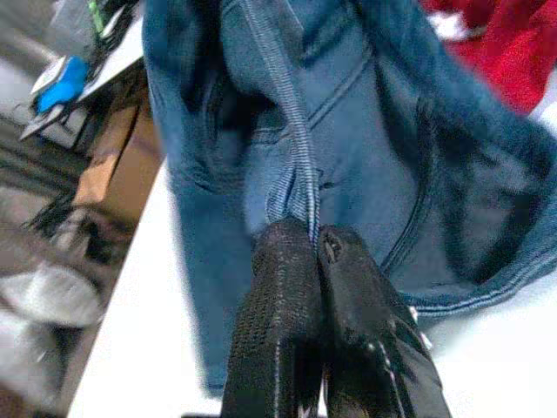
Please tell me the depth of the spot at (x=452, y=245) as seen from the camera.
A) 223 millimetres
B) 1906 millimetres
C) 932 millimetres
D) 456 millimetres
A
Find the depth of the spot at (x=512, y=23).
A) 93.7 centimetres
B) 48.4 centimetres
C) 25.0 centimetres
C
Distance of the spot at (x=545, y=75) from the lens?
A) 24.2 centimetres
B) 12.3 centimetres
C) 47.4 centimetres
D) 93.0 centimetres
A
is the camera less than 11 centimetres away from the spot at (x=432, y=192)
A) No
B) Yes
A
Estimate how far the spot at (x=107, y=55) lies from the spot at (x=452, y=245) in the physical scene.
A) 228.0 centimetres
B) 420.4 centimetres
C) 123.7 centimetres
C
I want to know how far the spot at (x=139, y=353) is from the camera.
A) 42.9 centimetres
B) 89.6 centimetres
A
